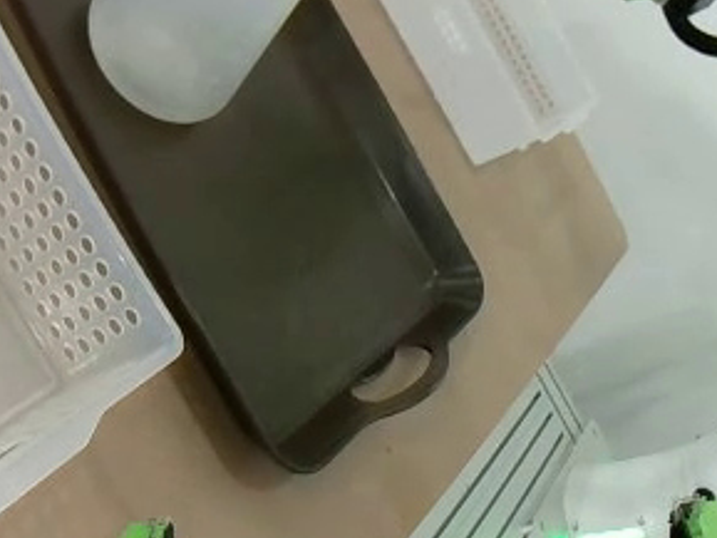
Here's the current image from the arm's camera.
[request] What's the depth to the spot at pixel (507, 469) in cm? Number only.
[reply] 93.4
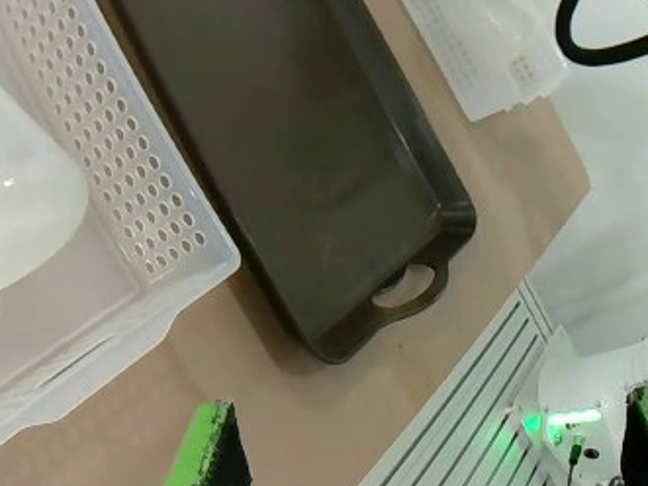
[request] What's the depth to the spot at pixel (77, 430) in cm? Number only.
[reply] 35.5
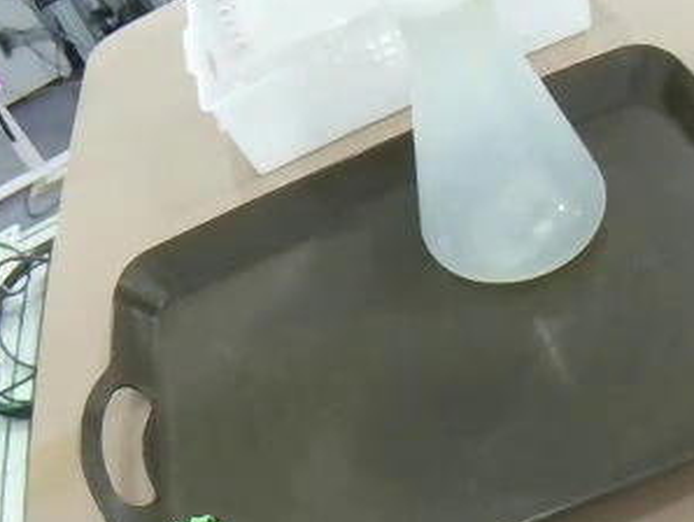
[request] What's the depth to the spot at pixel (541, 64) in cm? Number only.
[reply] 57.6
